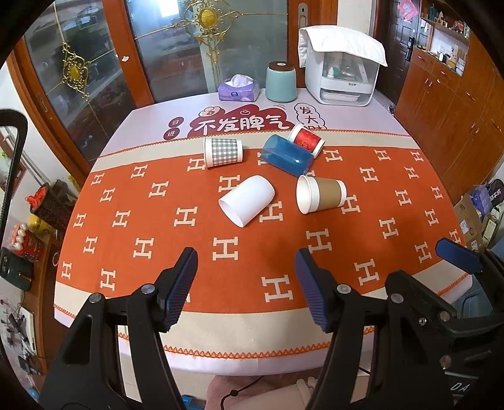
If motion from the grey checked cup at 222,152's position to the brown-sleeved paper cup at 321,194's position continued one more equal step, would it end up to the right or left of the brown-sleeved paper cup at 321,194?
right
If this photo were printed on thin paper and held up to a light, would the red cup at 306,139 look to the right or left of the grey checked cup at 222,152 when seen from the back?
left
